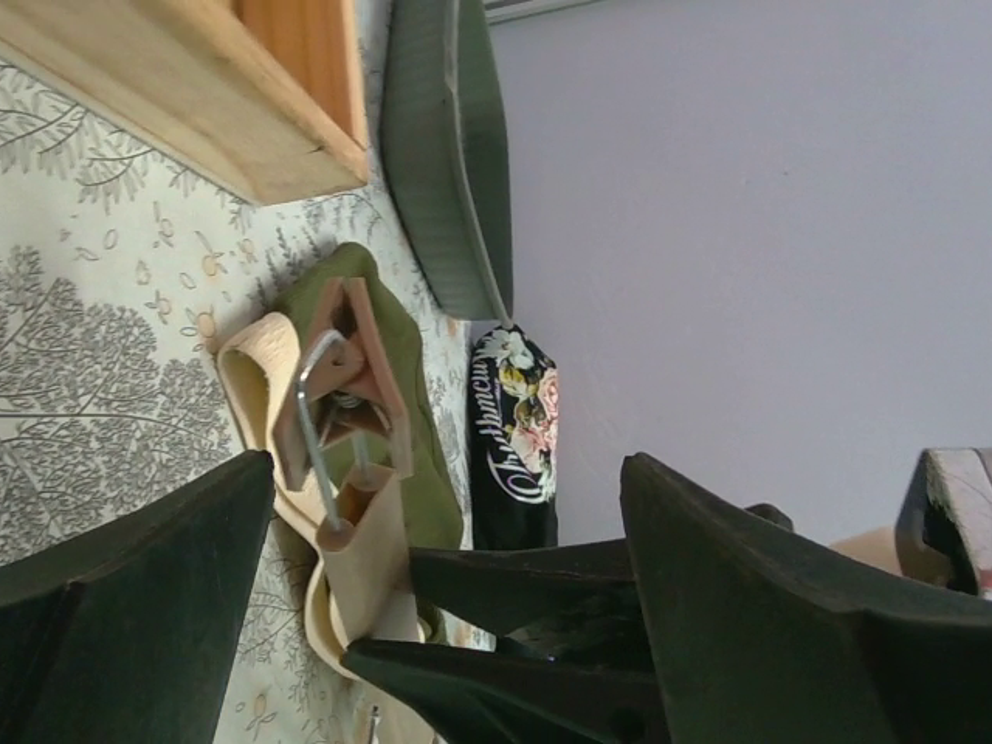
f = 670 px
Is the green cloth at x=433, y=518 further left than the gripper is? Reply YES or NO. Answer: YES
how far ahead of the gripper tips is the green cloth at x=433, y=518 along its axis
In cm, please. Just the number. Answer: 14
